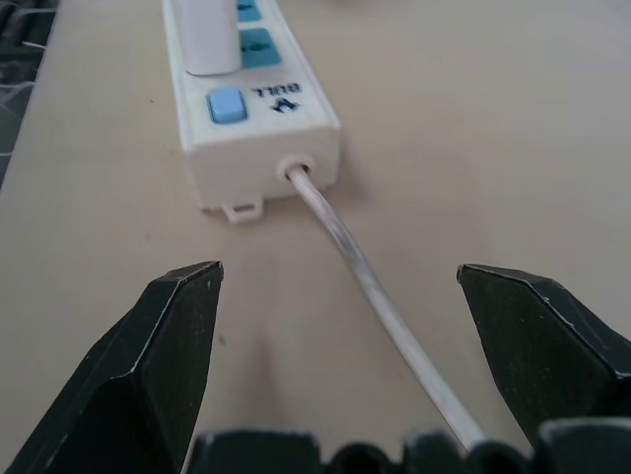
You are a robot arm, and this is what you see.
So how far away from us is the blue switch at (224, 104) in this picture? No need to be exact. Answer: 14 centimetres.
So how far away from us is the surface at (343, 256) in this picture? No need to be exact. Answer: 14 centimetres.
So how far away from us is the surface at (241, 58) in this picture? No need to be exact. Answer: 16 centimetres.
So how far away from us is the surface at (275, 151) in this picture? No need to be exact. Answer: 14 centimetres.
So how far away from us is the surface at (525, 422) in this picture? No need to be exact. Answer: 8 centimetres.
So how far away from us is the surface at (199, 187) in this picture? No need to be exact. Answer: 15 centimetres.
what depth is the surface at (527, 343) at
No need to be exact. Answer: 7 centimetres.
